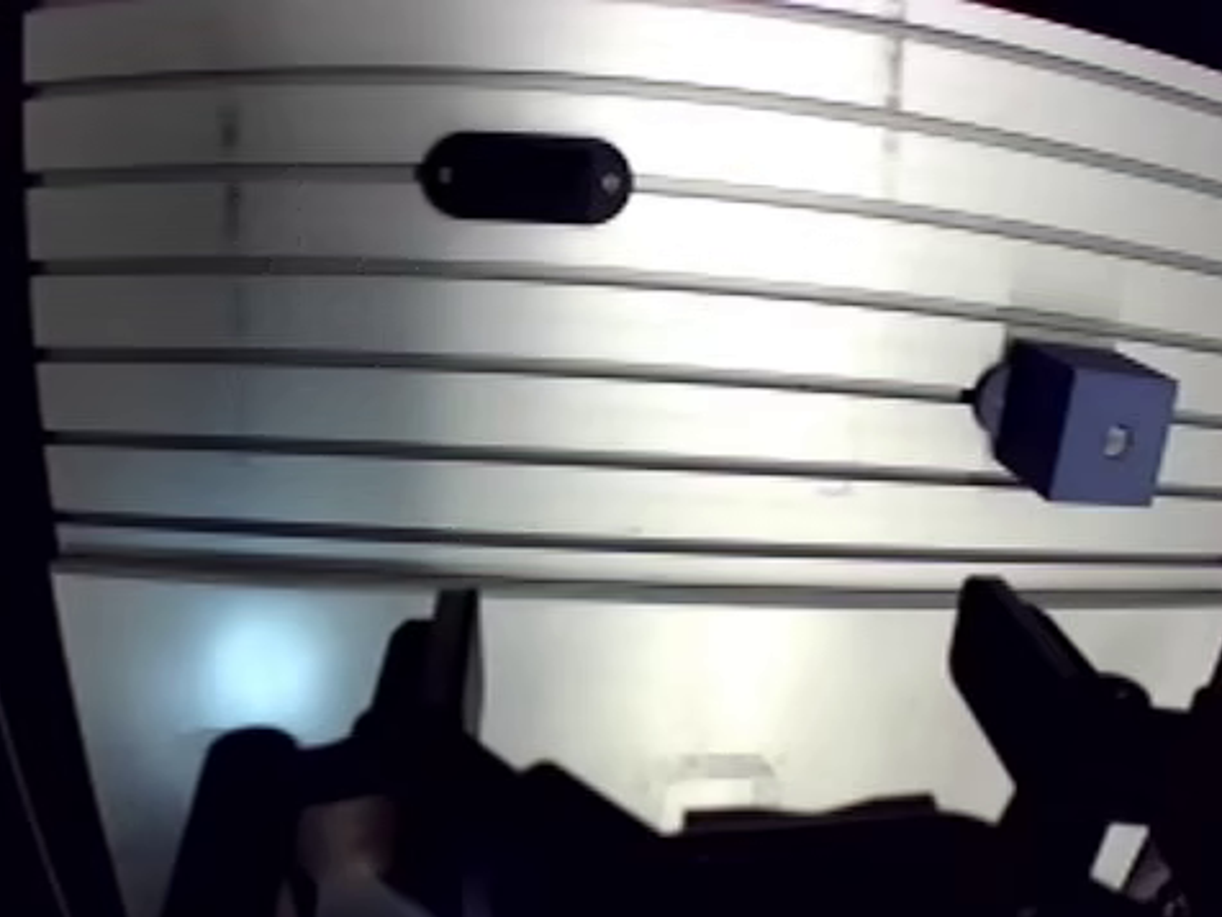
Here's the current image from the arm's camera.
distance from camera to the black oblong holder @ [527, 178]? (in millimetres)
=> 467 millimetres.
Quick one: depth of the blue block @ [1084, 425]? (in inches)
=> 18.3 inches.
